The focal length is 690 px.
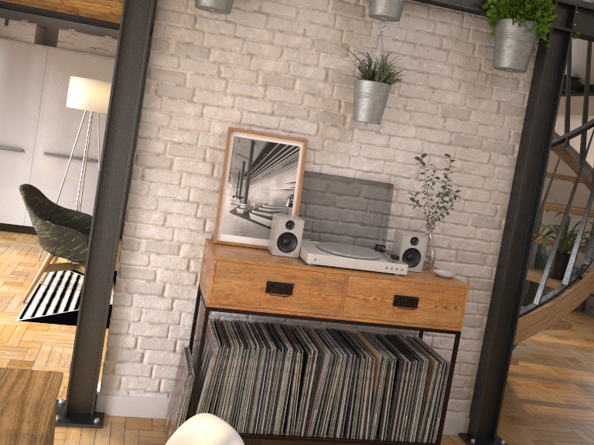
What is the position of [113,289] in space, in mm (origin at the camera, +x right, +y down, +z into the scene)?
(-1503, 544, 5681)

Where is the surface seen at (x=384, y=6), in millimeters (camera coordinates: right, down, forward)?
(422, -1048, 3259)

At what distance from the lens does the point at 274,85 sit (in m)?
3.46

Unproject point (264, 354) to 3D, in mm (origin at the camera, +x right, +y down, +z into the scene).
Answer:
(-152, 612, 3224)

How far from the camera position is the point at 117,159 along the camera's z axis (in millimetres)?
3320

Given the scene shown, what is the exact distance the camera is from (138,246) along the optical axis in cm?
346

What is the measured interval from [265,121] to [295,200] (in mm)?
432

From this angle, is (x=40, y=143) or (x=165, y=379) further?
(x=40, y=143)

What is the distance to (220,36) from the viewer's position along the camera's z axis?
3.36 meters

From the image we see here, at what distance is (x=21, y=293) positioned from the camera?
5.29 metres

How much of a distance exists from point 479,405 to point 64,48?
5501 millimetres

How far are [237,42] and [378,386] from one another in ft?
6.01

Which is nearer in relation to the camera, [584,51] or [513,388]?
[513,388]

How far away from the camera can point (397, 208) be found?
372cm

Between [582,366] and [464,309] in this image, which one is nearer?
[464,309]

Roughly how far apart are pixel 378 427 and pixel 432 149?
147 centimetres

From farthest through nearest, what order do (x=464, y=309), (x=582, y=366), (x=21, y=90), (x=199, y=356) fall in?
1. (x=21, y=90)
2. (x=582, y=366)
3. (x=464, y=309)
4. (x=199, y=356)

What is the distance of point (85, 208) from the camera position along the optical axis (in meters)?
7.40

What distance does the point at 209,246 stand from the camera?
3283 millimetres

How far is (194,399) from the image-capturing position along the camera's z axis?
317cm

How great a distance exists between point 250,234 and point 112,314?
2.63 feet

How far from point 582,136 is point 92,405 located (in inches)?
161

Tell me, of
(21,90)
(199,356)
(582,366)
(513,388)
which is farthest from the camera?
(21,90)
